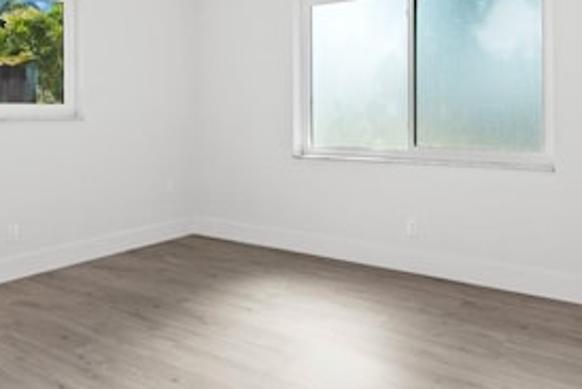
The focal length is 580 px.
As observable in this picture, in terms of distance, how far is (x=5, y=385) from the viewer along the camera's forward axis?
2735 mm

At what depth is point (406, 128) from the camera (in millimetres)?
4480

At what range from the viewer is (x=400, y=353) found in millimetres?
3069

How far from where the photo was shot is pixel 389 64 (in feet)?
14.9

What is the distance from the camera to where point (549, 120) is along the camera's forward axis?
148 inches

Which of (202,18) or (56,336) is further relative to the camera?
(202,18)

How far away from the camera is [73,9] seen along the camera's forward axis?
4.47 m

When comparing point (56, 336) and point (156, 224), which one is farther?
point (156, 224)

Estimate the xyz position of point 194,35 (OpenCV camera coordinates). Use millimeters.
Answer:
(-956, -1588, 5485)

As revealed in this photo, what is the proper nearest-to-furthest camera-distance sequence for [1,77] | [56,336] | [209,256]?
[56,336], [1,77], [209,256]

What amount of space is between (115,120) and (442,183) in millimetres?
2731

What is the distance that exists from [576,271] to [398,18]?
2.18 meters

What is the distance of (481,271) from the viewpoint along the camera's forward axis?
4.12 meters

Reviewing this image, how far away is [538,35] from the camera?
3765 millimetres

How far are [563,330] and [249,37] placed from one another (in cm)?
337

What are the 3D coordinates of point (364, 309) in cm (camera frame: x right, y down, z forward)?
(44, 66, 369)

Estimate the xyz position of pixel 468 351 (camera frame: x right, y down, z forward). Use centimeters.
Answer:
(89, 76, 309)

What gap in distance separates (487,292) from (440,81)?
1.51 m

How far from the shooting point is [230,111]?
5.36 meters

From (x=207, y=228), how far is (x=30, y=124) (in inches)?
78.0

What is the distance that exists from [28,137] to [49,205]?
554mm

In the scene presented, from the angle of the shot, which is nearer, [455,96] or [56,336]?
[56,336]

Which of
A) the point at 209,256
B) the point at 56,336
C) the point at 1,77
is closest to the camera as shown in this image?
the point at 56,336
